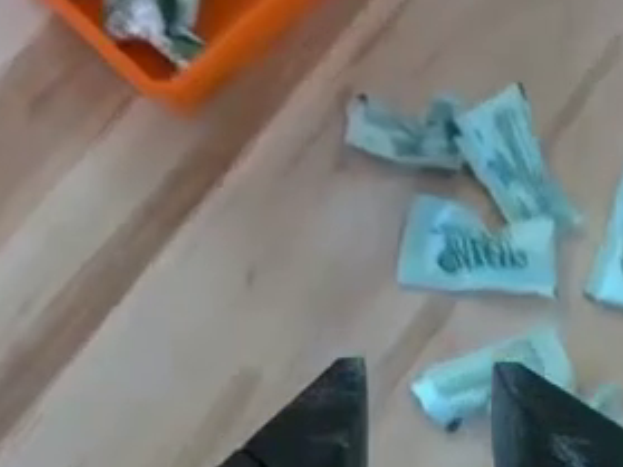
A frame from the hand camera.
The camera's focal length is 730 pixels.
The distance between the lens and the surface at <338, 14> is 29.5 cm.
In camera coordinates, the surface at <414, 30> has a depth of 29.7 cm.
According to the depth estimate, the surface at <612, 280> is 27.6 cm from the camera.
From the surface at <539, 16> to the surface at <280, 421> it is 26.8 cm.
